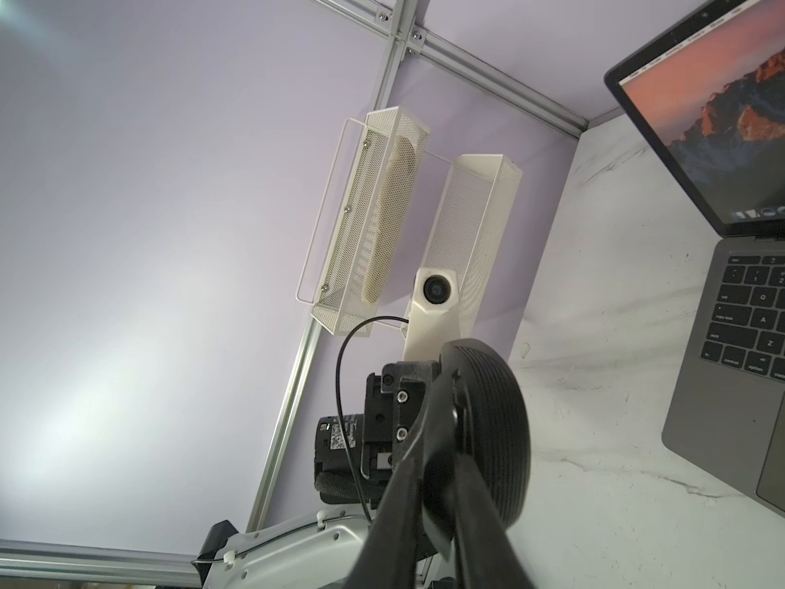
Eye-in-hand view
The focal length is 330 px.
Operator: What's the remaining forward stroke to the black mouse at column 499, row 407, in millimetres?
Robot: 17 millimeters
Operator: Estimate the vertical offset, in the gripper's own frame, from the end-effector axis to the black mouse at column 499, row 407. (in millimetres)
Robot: up: 7 millimeters
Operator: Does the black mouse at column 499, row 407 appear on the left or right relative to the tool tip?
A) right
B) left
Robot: A
